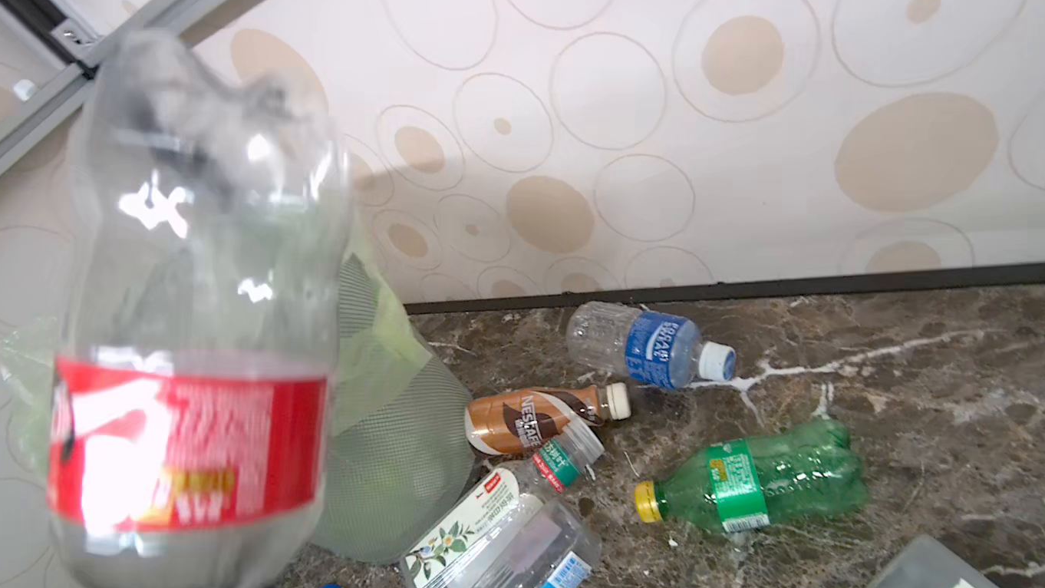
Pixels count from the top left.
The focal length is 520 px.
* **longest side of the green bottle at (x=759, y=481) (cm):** 16
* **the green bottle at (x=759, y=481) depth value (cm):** 36
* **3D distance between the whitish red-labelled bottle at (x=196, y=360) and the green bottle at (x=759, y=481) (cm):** 35
